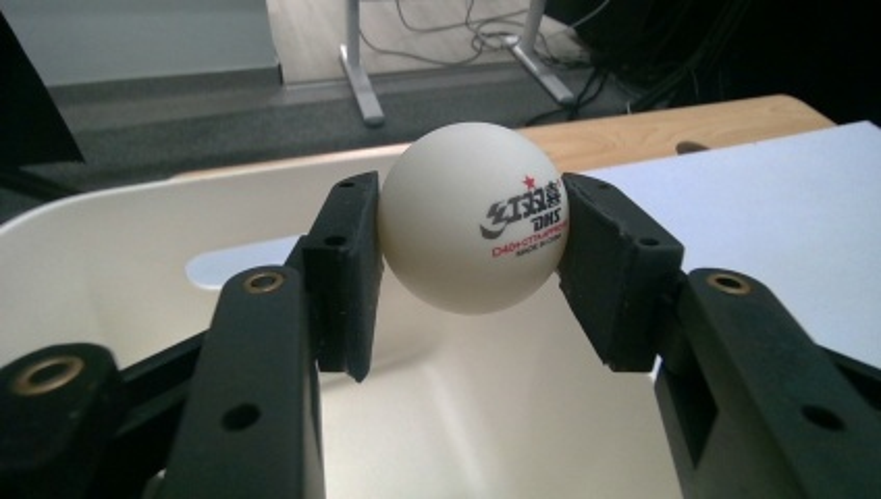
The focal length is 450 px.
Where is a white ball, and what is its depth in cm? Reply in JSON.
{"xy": [472, 219], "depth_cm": 9.6}
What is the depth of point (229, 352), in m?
0.06
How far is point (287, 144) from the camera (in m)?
1.42
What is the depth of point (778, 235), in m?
0.41
